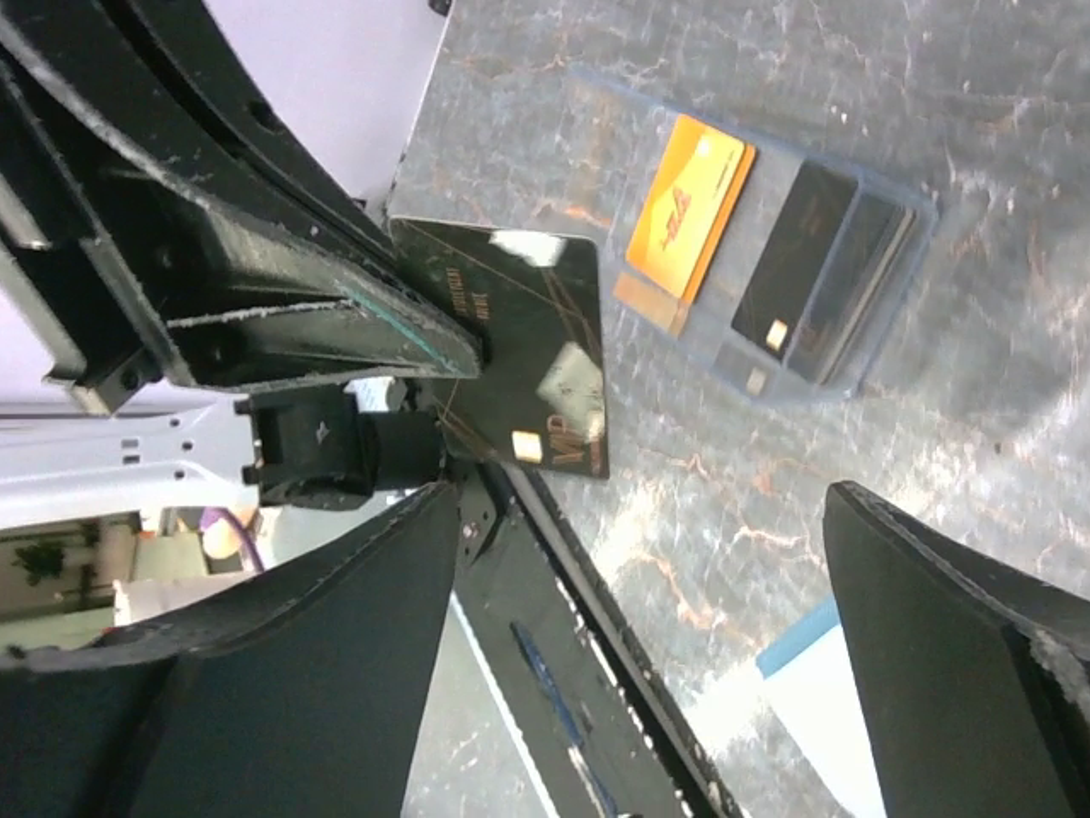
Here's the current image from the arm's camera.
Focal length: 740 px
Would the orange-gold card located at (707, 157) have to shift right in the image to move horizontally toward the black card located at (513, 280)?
No
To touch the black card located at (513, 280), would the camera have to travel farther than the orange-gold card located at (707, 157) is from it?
No
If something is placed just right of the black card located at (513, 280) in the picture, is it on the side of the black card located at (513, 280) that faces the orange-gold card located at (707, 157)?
Yes
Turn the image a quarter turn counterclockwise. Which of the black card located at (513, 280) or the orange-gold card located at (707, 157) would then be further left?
The orange-gold card
